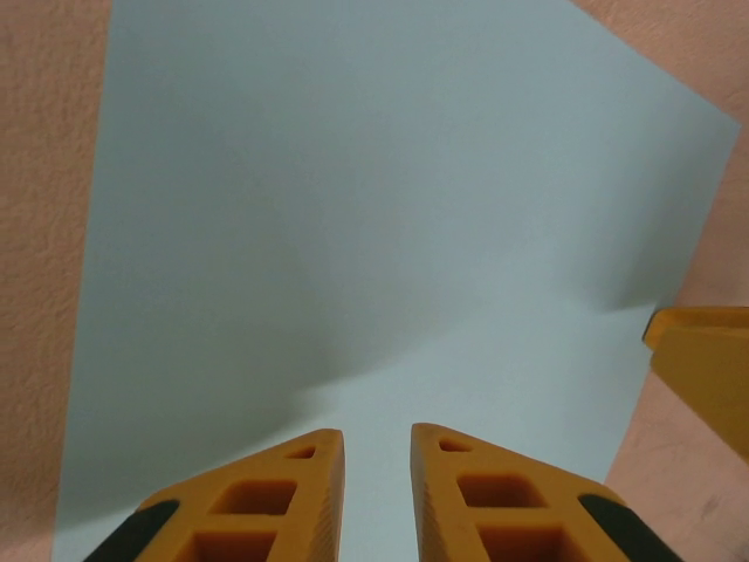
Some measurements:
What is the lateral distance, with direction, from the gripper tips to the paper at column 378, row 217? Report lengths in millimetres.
1 mm right
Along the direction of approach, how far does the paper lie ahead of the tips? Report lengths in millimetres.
about 24 mm
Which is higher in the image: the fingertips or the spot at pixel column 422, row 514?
the fingertips
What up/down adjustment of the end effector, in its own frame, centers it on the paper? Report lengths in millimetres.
41 mm up
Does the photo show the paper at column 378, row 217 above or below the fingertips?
above
